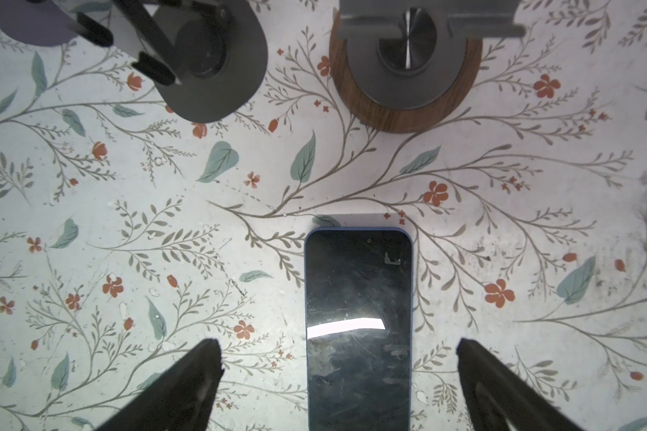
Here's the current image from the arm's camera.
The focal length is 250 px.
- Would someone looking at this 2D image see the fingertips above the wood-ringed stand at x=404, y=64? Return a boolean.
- False.
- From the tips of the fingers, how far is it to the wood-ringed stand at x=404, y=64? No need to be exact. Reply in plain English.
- Distance from the fingertips to the wood-ringed stand at x=404, y=64: 15 centimeters.
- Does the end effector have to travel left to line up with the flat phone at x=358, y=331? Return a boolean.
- false
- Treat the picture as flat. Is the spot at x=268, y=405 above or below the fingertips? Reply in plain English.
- In the picture, the spot at x=268, y=405 is below the fingertips.
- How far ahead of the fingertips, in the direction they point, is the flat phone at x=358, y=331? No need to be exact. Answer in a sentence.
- The forward offset of the flat phone at x=358, y=331 from the gripper's fingertips along the gripper's axis is 6 centimeters.
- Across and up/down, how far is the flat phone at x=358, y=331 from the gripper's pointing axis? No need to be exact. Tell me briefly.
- Move 1 centimeter right and 5 centimeters down.
